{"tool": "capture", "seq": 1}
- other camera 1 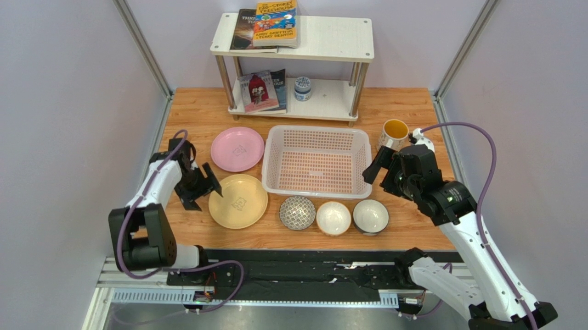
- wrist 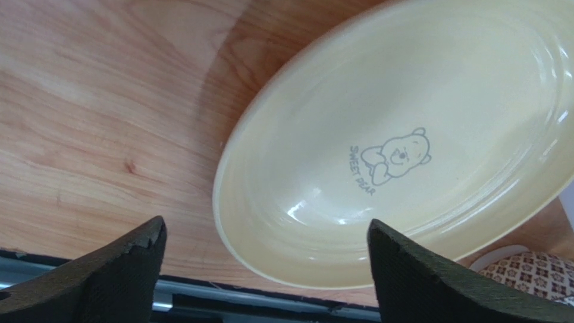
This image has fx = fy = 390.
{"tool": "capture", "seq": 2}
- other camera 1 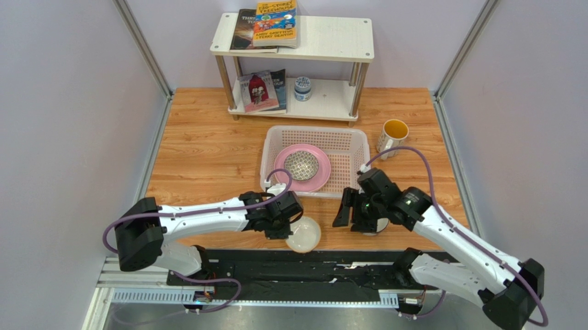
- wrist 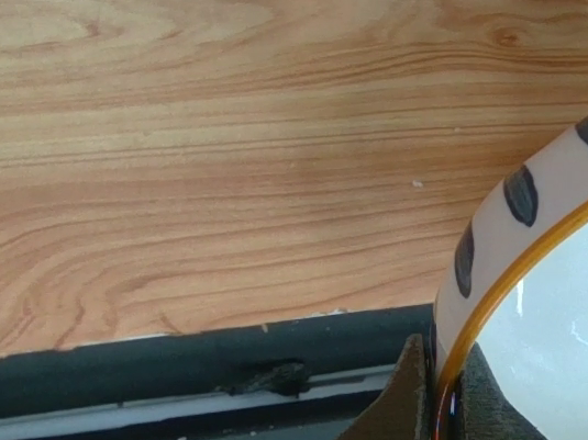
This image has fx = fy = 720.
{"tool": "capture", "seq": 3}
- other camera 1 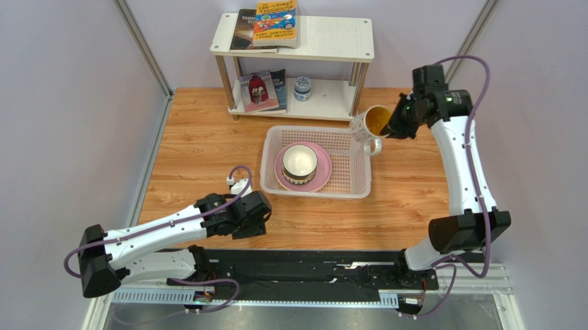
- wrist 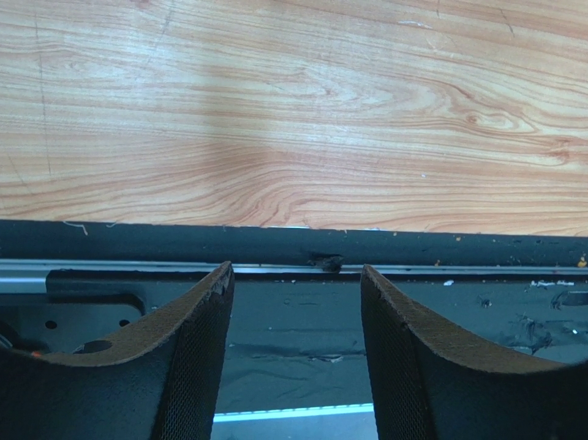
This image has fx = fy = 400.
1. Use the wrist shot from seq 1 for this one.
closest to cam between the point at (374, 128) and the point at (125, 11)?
The point at (125, 11).
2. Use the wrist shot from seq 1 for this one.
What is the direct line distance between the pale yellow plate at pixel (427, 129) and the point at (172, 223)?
152 millimeters.
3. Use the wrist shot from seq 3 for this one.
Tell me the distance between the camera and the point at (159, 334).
82 millimeters.
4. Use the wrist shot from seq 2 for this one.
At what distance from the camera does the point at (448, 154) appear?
175 millimeters.
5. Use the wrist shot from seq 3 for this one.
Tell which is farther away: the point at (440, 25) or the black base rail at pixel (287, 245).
The black base rail at pixel (287, 245).
